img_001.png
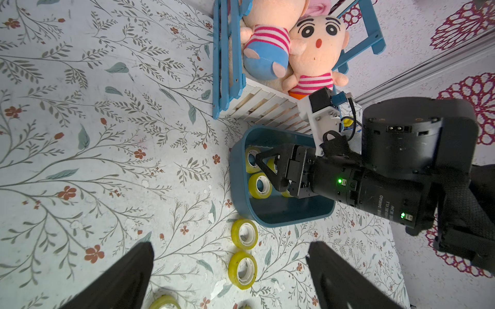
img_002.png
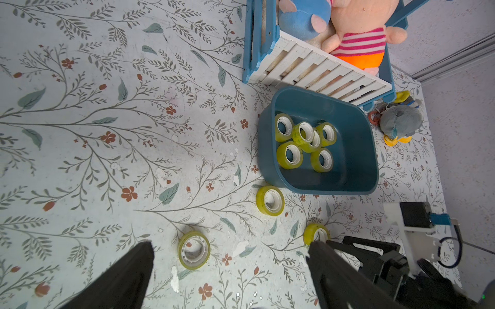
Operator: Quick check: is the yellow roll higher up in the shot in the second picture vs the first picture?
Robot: yes
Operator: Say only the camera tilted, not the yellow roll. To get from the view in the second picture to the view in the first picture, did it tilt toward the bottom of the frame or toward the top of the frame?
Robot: toward the top of the frame
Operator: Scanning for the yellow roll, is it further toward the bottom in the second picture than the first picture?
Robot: no
